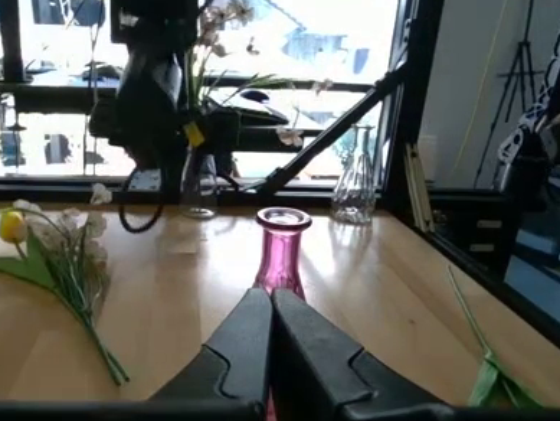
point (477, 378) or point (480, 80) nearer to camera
Point (477, 378).
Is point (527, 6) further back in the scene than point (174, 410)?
Yes.
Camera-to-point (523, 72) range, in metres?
3.7 metres.
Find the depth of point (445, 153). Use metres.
3.7 metres.
